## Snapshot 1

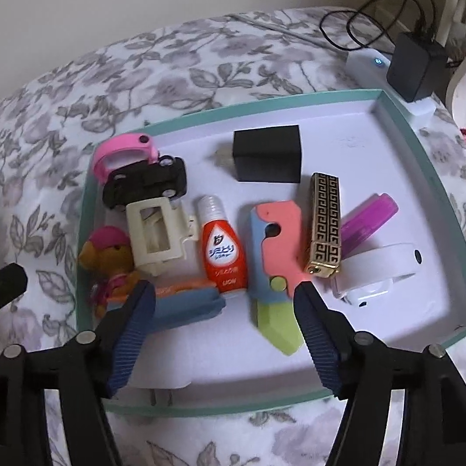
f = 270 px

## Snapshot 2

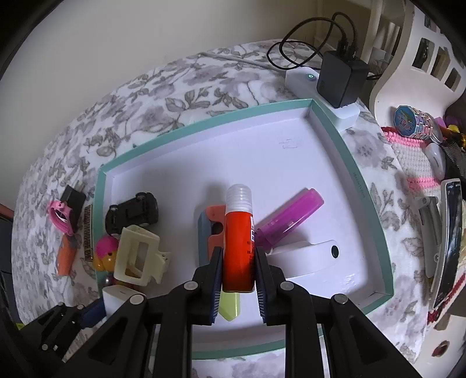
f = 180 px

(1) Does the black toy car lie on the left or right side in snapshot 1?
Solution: left
